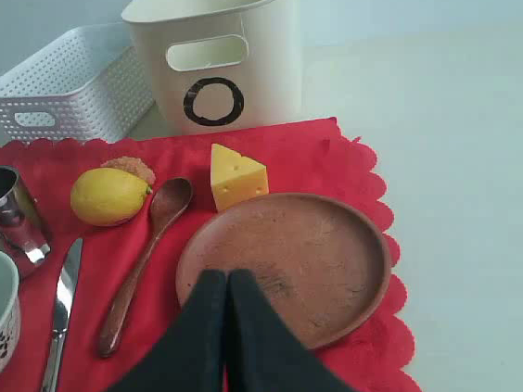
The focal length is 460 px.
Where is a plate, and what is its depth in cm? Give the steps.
Pixel: (300, 260)
Edges: (197, 231), (382, 295)
Span in the image = sqrt((382 - 197)^2 + (295 - 231)^2) = 196 px
Actual span ≈ 14.7 cm
Distance from the camera = focal length * actual span / span in the image = 460 * 14.7 / 196 = 34.5 cm
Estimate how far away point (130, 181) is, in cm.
40.6
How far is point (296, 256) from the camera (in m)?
0.336
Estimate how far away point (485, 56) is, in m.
0.541
